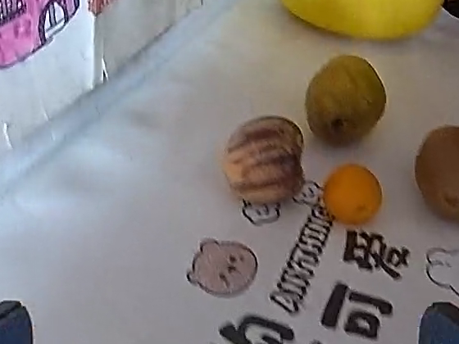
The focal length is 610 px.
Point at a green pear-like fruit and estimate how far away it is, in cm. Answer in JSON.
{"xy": [345, 98], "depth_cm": 37.9}
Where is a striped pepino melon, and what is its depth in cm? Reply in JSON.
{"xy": [263, 160], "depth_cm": 32.3}
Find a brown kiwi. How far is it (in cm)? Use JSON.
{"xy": [456, 172], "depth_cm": 33.1}
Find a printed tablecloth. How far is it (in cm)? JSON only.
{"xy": [89, 215], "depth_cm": 32.2}
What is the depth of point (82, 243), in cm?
30.4
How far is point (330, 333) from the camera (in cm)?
27.6
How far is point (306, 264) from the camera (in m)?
0.31
